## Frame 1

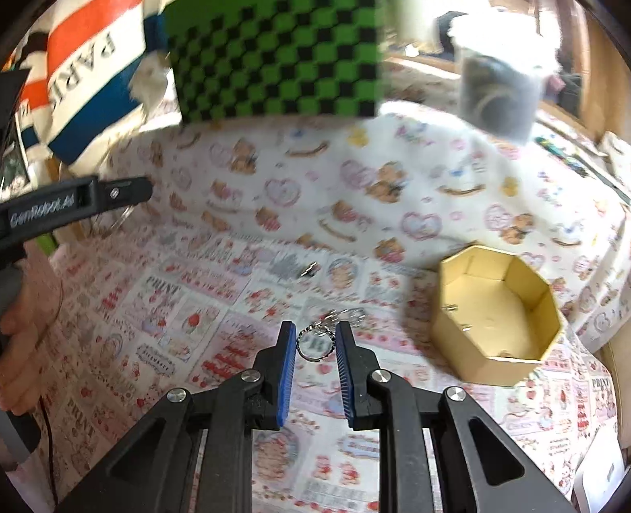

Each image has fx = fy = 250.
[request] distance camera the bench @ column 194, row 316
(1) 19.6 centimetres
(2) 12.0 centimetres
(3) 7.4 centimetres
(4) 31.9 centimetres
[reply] 1
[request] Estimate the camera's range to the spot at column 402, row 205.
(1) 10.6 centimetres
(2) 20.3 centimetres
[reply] 2
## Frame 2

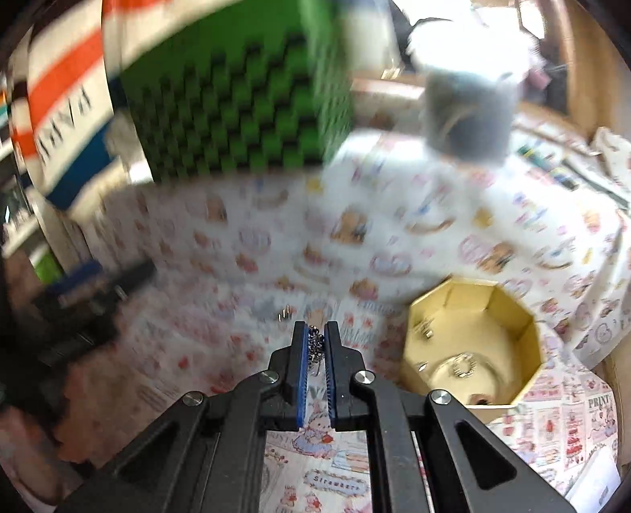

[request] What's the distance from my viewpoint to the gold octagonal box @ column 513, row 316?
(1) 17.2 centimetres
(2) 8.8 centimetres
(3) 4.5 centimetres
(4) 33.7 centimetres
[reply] 1
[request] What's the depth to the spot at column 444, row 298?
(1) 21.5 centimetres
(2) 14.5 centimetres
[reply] 1
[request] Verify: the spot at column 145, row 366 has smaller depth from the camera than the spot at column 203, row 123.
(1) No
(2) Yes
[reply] 1
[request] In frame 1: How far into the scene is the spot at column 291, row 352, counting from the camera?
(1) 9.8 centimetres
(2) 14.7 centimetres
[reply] 1
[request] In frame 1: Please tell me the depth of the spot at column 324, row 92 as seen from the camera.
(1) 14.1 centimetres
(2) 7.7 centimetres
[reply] 1
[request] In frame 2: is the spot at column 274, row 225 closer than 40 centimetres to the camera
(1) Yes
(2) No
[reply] 1
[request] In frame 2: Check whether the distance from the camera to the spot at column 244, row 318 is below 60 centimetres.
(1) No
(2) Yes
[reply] 2
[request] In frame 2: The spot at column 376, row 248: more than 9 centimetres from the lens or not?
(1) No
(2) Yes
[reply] 2
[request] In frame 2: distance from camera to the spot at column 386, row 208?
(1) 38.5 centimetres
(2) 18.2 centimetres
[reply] 2
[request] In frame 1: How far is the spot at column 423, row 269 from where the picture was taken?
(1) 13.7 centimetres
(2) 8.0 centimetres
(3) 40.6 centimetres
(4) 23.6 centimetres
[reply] 4
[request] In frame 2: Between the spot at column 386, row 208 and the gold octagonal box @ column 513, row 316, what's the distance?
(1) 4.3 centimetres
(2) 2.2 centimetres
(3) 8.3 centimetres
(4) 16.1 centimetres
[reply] 4
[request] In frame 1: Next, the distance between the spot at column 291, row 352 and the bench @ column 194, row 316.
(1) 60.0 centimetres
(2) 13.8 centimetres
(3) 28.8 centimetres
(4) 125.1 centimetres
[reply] 2
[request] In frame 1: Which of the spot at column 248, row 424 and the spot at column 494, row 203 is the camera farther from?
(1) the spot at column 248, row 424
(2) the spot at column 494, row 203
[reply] 2
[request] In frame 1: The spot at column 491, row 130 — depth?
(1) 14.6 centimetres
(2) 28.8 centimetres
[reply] 1
